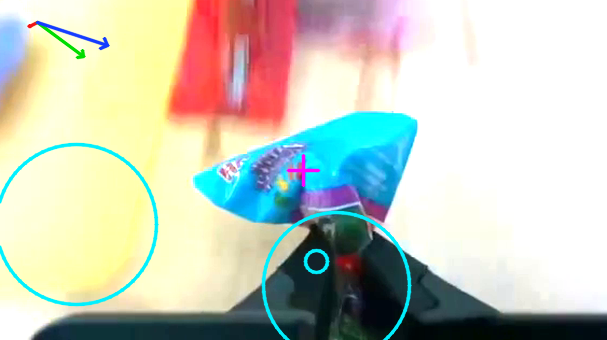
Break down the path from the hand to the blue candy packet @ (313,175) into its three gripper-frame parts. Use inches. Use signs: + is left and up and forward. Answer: (+0.4, +0.9, -0.3)
